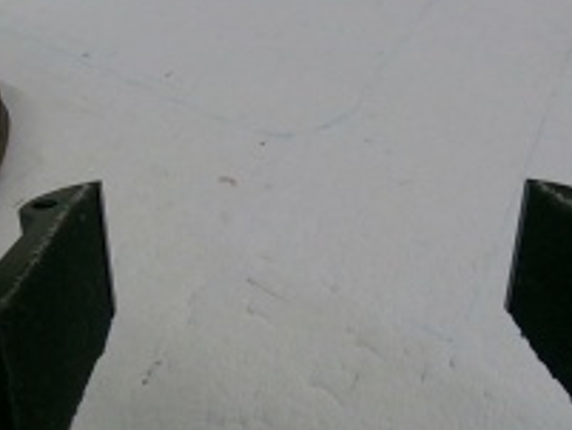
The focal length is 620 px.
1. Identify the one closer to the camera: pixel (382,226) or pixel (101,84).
Pixel (382,226).
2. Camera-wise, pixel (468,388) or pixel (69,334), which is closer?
Pixel (69,334).
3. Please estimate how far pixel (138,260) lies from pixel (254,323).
4.3cm.
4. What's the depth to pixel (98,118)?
23.6cm.
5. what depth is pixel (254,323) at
17.9cm.
